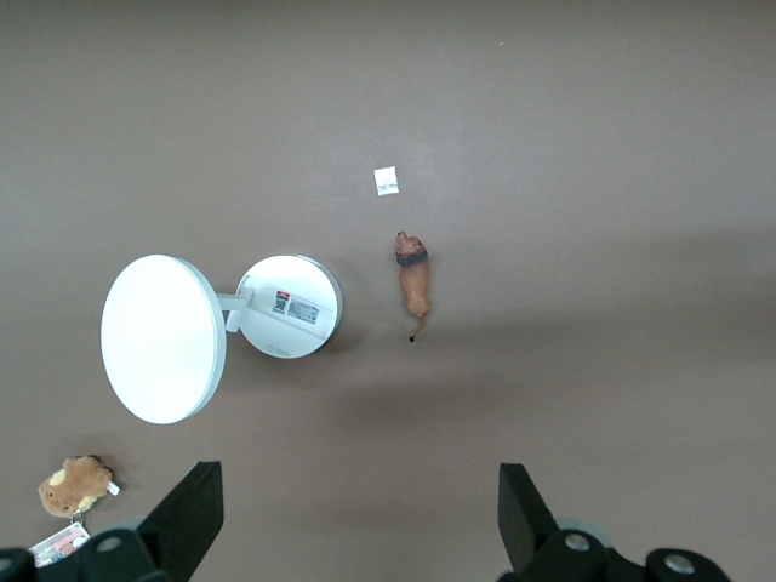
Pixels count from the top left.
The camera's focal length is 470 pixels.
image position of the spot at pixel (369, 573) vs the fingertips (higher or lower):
lower
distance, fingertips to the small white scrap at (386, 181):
42.1 cm
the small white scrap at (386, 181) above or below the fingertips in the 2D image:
above
